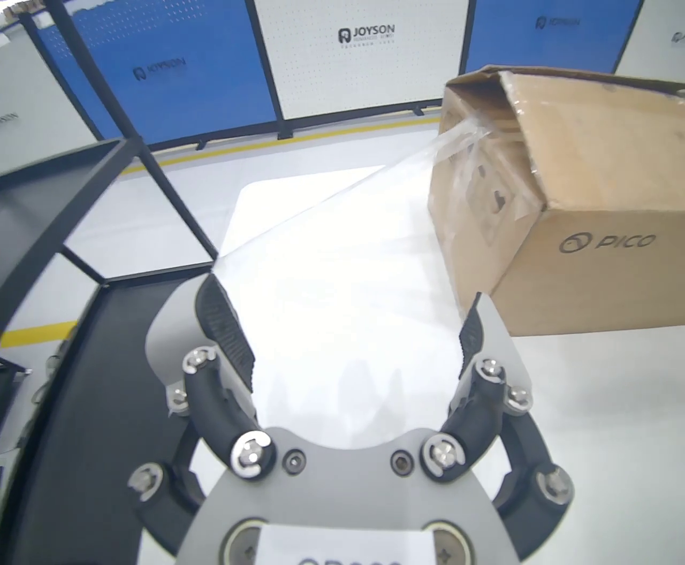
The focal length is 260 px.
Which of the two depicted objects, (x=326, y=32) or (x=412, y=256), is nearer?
(x=412, y=256)

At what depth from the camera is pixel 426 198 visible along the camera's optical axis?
418mm

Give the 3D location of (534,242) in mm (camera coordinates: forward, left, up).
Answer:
(156, -116, 26)

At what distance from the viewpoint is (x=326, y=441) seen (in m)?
0.222

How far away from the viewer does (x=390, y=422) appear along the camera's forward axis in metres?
0.227

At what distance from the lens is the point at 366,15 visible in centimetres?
162.0

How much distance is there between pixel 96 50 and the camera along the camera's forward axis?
152.8 cm

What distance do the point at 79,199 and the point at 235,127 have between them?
2.182m

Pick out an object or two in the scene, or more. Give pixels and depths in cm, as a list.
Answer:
- box (566, 191): 13.9 cm

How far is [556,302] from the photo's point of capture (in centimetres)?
20.8

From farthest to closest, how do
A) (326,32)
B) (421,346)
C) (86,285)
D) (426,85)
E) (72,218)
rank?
(426,85), (326,32), (86,285), (72,218), (421,346)

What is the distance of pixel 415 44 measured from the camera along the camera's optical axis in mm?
1775

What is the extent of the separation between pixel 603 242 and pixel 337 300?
242mm

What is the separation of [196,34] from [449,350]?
96.69 inches

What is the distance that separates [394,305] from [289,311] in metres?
0.125

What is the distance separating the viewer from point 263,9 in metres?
1.533

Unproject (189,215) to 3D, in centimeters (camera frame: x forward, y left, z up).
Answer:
(57.5, 36.5, 15.6)

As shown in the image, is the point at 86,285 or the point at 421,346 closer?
the point at 421,346
